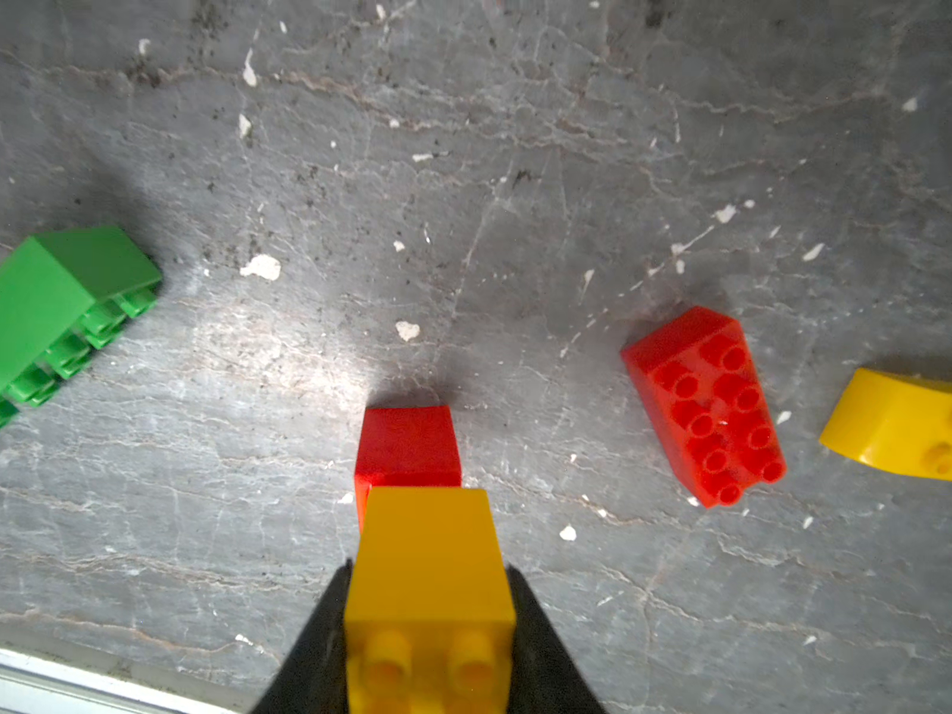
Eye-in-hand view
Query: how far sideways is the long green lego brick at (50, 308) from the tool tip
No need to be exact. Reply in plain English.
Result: From here, 10 cm left.
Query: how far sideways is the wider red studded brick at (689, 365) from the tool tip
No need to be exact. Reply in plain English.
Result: From here, 8 cm right.
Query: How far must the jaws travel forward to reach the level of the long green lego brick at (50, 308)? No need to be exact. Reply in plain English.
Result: Approx. 3 cm.
